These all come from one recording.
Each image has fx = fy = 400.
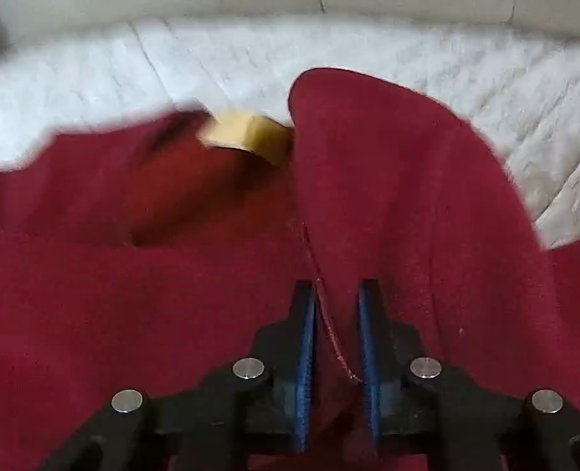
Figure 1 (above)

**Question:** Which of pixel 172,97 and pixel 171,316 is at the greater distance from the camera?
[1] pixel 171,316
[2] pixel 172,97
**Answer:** [2]

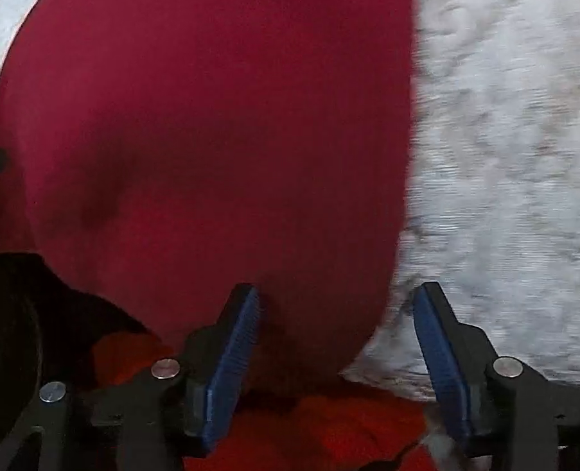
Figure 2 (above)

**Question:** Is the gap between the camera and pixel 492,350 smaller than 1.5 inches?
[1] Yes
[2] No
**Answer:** [2]

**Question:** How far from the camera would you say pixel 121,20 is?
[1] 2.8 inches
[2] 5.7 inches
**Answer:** [2]

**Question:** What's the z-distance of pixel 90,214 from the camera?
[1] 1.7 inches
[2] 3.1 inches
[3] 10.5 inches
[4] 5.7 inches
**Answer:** [4]

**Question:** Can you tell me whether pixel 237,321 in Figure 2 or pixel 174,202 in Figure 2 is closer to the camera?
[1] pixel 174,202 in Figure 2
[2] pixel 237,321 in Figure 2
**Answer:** [2]

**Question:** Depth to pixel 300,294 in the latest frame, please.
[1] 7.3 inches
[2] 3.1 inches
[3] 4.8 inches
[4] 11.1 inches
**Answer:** [3]

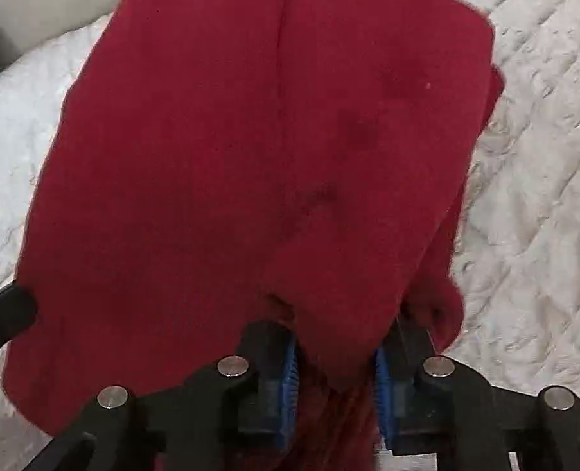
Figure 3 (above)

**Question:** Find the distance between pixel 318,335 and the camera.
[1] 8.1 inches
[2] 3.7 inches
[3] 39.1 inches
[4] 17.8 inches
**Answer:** [2]

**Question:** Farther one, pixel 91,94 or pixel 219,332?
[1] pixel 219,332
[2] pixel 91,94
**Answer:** [2]

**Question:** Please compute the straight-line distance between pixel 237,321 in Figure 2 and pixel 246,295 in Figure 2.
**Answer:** 0.4 inches

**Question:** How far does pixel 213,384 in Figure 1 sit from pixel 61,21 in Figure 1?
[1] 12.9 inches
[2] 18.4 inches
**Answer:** [2]

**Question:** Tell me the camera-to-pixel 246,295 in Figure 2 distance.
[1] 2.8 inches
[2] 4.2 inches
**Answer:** [2]

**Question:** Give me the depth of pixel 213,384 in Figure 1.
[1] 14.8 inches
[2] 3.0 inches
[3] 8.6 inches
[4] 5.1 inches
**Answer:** [2]

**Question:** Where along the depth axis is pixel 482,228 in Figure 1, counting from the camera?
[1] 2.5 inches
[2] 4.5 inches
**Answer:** [2]

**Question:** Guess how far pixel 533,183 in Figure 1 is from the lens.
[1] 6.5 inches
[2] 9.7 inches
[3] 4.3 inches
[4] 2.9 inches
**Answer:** [1]

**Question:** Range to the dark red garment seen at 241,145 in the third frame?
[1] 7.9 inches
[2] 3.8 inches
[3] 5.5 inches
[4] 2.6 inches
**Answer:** [3]

